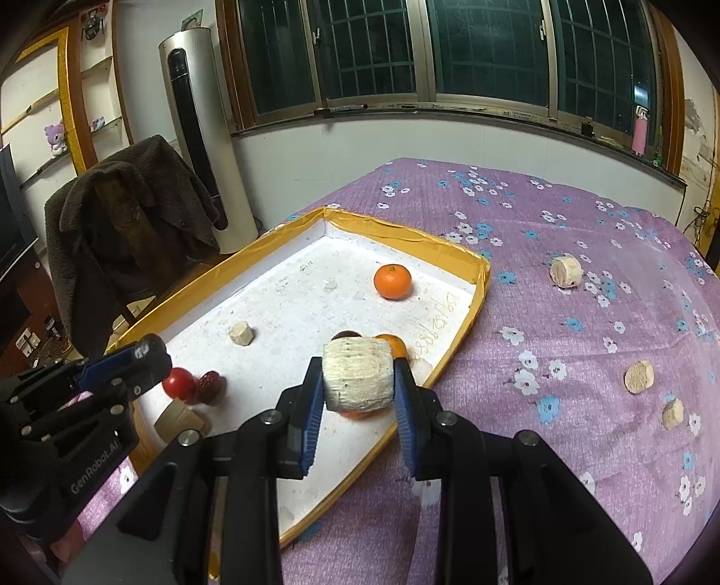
Using a depth slice that isolates whichever of the red fruits and the pale ribbed cylinder located at (x=359, y=376) is nearer, would the slice contain the pale ribbed cylinder located at (x=359, y=376)?
Answer: Yes.
If I'm looking into the lens and want the pale ribbed cylinder located at (x=359, y=376) moved next to the red fruits, do I move it to my left or right?
Answer: Right.
Would the red fruits need a longer hook than the pale ribbed cylinder located at (x=359, y=376) to pull it in to the camera?
Answer: Yes.
In an unmirrored copy of the camera image, which side of the red fruits would the pale ribbed cylinder located at (x=359, y=376) appear on: left or right?
Answer: Right.
